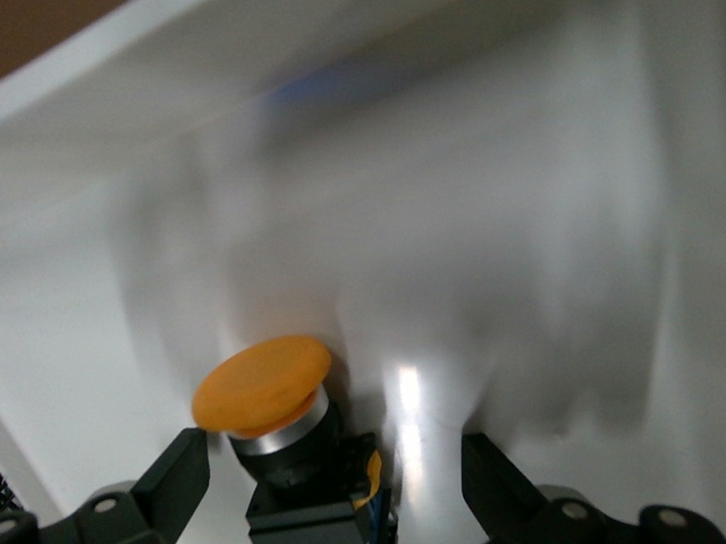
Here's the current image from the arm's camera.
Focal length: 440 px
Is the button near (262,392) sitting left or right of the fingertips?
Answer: left
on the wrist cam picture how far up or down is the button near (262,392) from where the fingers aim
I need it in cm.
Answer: up by 3.6
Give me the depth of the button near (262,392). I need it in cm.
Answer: 11.0
